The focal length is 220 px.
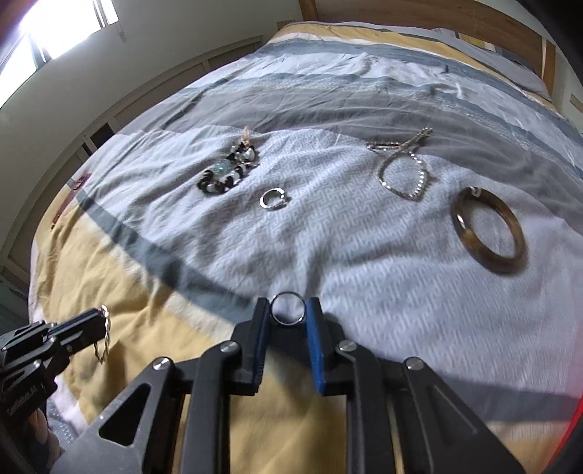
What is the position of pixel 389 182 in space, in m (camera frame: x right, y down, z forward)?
(0.079, -0.049, 0.157)

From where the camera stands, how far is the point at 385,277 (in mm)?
119

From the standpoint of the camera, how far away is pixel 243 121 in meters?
0.261

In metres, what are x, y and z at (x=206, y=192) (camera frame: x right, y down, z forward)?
(-0.075, -0.048, 0.191)

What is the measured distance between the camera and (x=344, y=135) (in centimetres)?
20.2

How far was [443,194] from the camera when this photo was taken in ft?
0.464

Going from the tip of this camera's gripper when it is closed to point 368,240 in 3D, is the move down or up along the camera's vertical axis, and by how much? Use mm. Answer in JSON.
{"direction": "up", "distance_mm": 40}

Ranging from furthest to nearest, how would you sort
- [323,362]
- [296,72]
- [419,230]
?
[296,72] > [419,230] > [323,362]

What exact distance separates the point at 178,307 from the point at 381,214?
15.2cm

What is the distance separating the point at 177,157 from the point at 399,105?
300 millimetres

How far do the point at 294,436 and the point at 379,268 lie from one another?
0.344 ft

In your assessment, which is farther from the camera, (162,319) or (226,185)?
(226,185)

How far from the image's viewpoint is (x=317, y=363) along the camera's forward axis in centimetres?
7.3

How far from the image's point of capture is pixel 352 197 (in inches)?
6.09

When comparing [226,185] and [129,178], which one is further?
[129,178]

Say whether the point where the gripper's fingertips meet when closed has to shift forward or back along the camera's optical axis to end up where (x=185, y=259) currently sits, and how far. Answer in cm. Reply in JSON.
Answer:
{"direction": "forward", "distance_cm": 2.6}

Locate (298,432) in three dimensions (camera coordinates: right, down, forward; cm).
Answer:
(0.5, 9.3, 8.3)

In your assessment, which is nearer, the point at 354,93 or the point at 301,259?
the point at 301,259

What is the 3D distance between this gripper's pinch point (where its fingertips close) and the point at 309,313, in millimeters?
27

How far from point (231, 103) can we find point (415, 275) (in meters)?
0.377

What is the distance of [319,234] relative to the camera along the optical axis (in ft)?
0.471

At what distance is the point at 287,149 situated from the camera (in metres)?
0.204

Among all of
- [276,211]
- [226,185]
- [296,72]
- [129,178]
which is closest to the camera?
[276,211]

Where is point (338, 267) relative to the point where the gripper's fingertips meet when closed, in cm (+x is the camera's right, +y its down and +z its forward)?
(2.8, -2.4, 0.0)

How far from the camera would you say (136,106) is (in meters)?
0.849

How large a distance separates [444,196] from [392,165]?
0.169 ft

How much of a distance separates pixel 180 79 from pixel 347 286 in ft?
5.039
